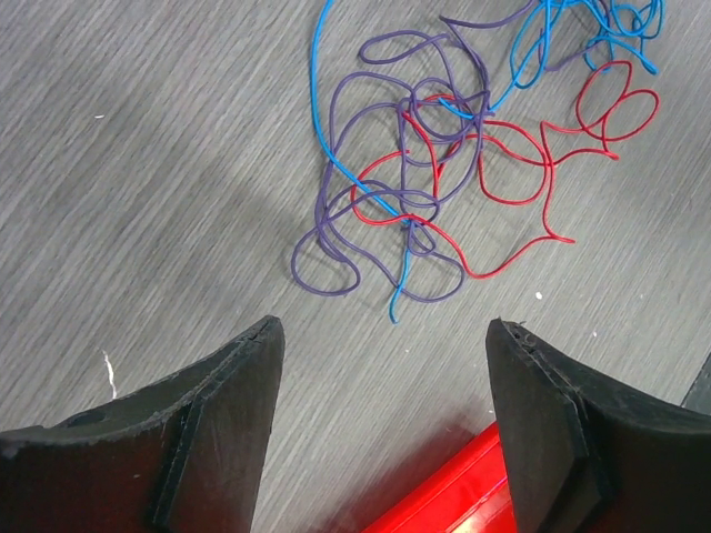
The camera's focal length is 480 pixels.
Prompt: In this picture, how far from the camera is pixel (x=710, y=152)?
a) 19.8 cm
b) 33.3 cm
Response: b

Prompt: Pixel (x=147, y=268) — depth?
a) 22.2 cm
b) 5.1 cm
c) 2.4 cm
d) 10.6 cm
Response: a

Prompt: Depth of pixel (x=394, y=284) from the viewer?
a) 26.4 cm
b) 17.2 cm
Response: a

